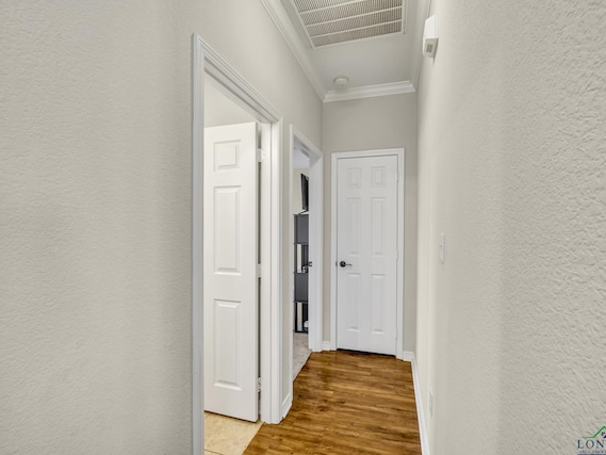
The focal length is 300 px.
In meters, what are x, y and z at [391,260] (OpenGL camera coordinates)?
(0.92, -0.34, -3.11)

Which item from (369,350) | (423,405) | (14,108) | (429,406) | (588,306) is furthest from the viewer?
(369,350)

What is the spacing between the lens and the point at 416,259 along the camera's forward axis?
296 centimetres

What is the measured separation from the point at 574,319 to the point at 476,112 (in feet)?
2.02

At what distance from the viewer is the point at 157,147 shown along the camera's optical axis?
107cm

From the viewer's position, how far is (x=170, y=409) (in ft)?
3.74

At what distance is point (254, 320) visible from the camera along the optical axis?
2033 millimetres

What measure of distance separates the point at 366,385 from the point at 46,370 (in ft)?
7.79

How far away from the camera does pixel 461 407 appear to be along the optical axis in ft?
3.06

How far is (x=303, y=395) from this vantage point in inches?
94.8

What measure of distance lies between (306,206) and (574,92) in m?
4.08

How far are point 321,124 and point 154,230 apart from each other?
2.56m

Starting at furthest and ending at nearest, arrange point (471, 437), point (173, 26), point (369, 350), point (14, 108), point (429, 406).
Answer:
point (369, 350)
point (429, 406)
point (173, 26)
point (471, 437)
point (14, 108)

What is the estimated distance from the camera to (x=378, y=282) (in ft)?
10.3

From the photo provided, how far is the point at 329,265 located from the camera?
10.8ft

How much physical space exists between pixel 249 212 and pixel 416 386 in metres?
1.90

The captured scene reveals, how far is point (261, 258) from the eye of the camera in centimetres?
208

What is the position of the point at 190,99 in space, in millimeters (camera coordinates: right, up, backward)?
(-448, 510, -1220)

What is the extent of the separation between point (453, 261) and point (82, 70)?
4.22 ft

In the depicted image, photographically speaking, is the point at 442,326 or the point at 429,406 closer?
the point at 442,326

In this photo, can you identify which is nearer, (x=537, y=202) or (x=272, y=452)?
(x=537, y=202)

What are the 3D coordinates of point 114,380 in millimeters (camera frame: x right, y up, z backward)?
(-558, -456, -916)

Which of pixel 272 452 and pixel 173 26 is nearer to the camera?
pixel 173 26
